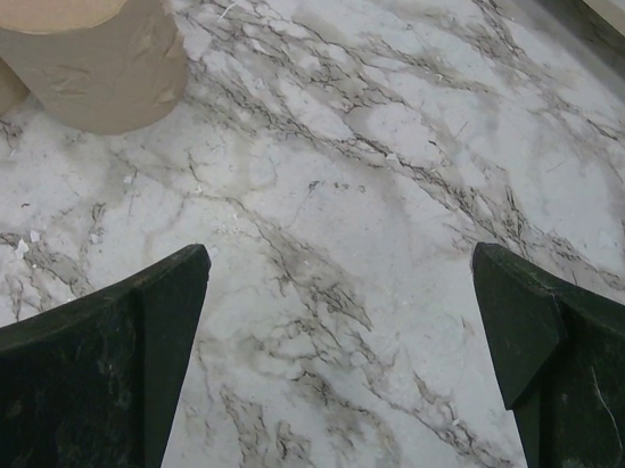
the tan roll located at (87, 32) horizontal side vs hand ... left
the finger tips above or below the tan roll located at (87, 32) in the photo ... below
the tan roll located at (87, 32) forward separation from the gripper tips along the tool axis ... 14 centimetres
